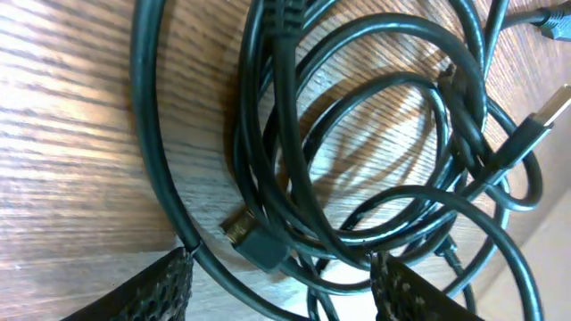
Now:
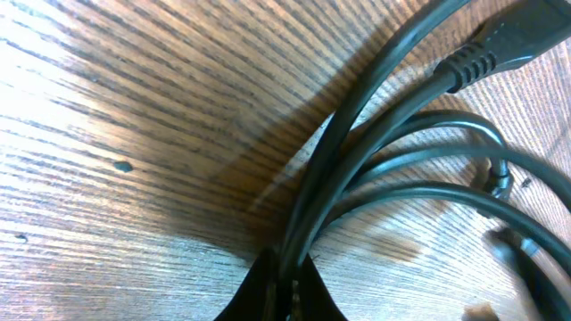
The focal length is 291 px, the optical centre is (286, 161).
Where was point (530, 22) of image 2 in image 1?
out of view
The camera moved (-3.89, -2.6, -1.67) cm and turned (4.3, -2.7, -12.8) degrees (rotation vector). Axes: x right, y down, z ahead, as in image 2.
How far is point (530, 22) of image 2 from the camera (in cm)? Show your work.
Same point in image 1: out of view, so can't triangulate
Depth ~ 8.4 cm
